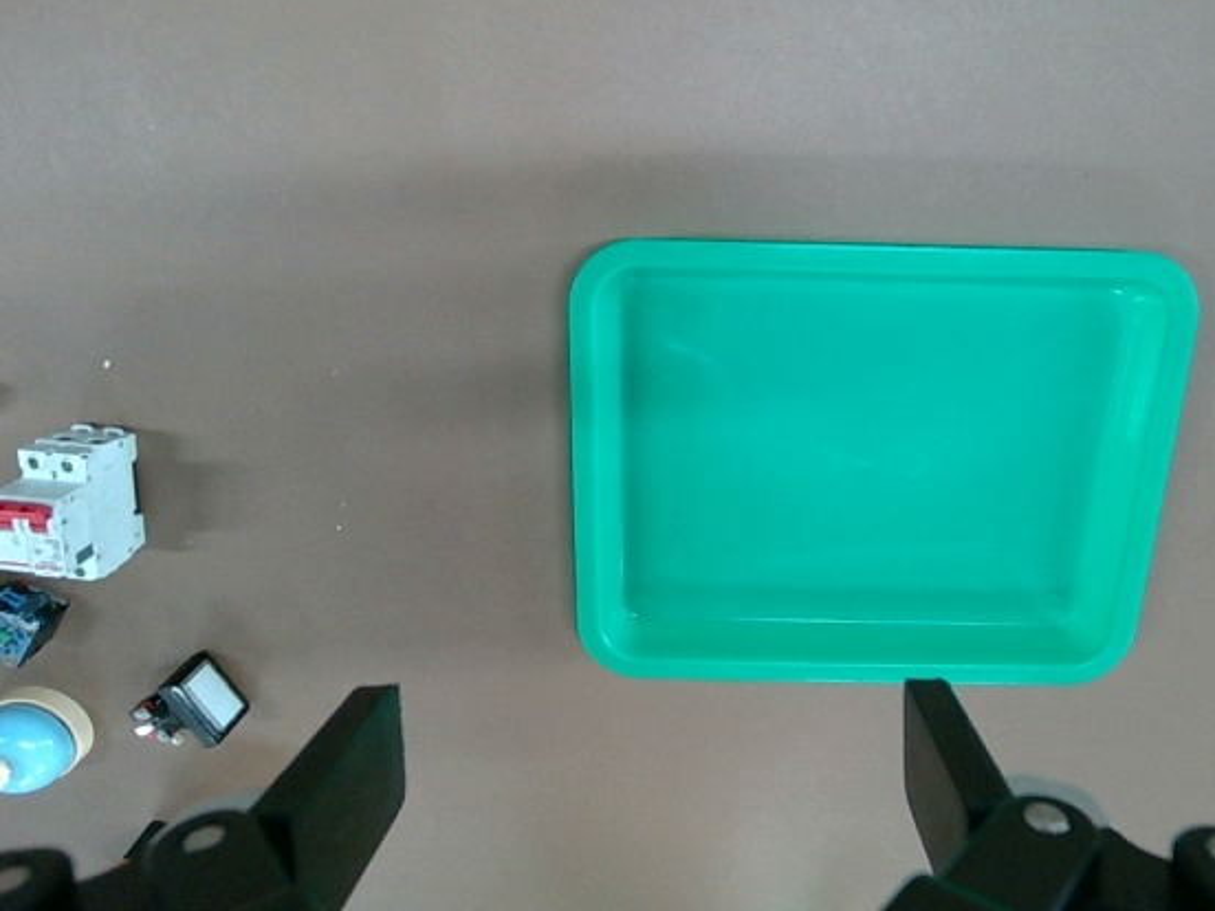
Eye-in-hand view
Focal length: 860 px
Query: Need depth of the breaker seen at (71, 520) from the camera.
[1] 249 mm
[2] 449 mm
[3] 138 mm
[4] 808 mm
Result: [2]
Query: Need depth of the green tray from the camera.
[1] 497 mm
[2] 239 mm
Result: [1]
Query: narrower than 600 mm, the green tray?
[1] No
[2] Yes
Result: [2]
